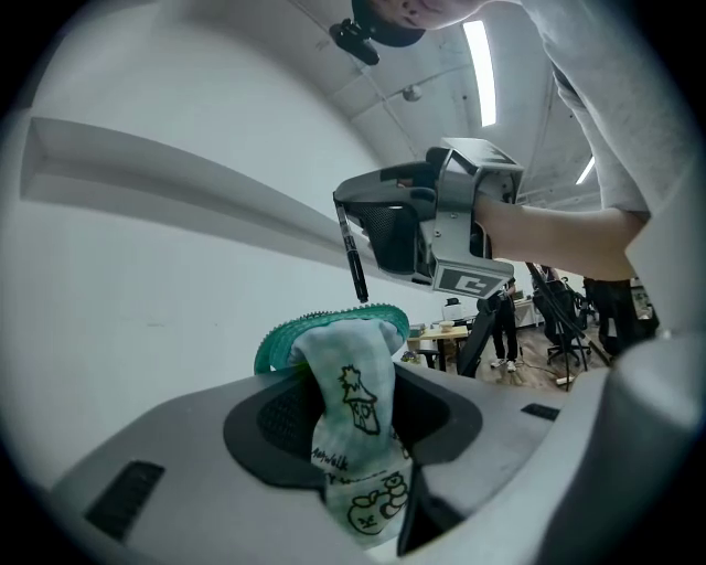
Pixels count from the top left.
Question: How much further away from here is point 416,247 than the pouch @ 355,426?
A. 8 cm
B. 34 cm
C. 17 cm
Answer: A

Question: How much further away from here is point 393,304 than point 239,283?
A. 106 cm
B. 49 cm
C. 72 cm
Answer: A

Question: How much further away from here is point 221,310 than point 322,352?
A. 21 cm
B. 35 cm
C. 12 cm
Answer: B

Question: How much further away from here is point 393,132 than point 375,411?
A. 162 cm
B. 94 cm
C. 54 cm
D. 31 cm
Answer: A

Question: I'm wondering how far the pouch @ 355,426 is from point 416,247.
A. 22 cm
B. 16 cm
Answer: B

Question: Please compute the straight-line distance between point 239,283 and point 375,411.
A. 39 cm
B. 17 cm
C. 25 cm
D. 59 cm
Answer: D

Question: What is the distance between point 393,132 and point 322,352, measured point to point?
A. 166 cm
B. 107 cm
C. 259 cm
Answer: C

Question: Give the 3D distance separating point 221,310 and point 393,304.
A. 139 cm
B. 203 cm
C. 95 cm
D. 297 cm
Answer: A

